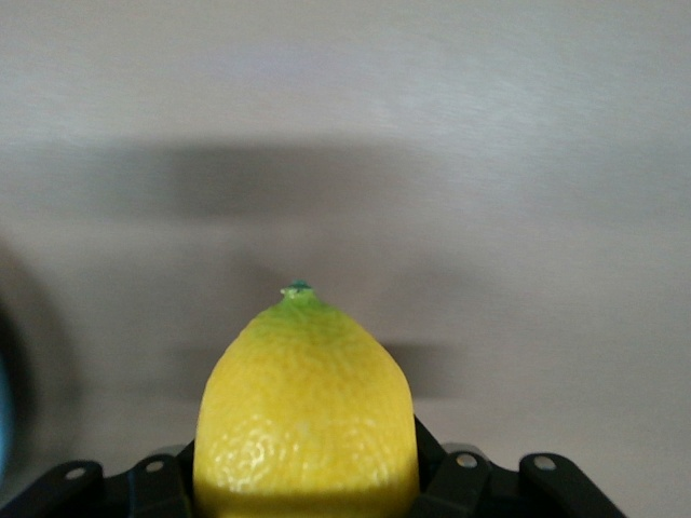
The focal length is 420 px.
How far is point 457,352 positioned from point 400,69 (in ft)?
0.404

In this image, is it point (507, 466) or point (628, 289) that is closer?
point (507, 466)

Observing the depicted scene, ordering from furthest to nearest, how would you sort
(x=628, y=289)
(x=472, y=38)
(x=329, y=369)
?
(x=628, y=289) → (x=472, y=38) → (x=329, y=369)

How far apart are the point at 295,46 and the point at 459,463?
153 mm

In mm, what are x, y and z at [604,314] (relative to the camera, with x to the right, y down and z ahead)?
(114, 24, 184)

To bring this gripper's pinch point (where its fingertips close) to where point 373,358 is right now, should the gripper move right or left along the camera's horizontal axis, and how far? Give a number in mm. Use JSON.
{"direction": "right", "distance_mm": 17}

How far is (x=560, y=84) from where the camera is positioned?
16.2 cm

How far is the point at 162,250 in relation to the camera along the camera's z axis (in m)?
0.182

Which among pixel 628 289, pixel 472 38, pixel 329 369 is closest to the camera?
pixel 329 369

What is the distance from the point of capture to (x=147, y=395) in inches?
7.86

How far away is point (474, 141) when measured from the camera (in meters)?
0.168

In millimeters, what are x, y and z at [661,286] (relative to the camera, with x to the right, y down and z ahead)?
(137, 11, 180)

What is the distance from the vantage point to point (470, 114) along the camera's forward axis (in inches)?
6.51

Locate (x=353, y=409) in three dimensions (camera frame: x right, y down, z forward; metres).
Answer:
(0.001, 0.034, 0.095)

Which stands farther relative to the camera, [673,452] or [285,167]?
[673,452]

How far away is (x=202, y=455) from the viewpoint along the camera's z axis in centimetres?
9.8

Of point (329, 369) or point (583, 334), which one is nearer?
point (329, 369)

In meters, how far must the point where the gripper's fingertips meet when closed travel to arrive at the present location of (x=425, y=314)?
0.062

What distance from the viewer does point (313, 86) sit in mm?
164

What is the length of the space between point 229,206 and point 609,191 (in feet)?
0.520

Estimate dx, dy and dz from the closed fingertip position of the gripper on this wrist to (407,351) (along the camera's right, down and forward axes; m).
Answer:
(0.038, -0.018, 0.027)

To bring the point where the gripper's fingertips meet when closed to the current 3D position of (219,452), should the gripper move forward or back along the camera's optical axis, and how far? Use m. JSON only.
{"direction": "back", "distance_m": 0.070}

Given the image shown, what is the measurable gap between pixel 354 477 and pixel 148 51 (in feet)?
0.552

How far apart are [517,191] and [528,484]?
114mm

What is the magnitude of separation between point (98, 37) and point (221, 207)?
0.080 m

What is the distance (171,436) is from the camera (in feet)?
0.673

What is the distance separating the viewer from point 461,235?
0.581ft
